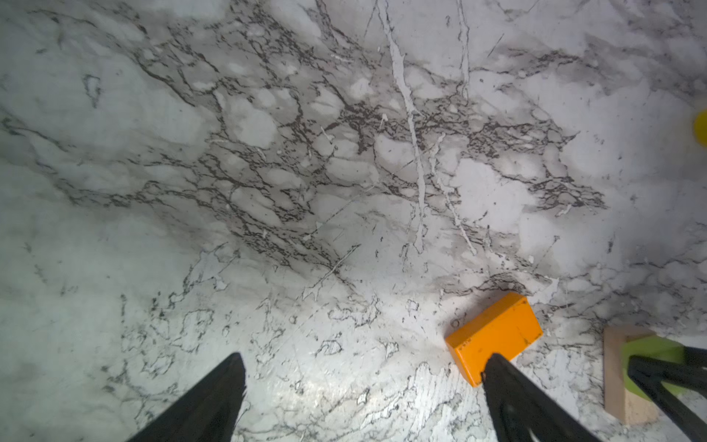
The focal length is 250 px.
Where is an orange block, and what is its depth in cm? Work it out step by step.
Position in the image: (502, 332)
Opposite edges: (457, 365), (532, 311)
Size in pixels = sqrt((532 - 457)^2 + (365 - 311)^2) = 92 px
Real size: about 6.0 cm
Depth = focal length * real size / size in pixels = 250 * 6.0 / 92 = 16.3 cm
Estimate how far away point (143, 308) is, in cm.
13.5
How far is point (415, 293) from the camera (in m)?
0.162
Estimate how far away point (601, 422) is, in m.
0.186
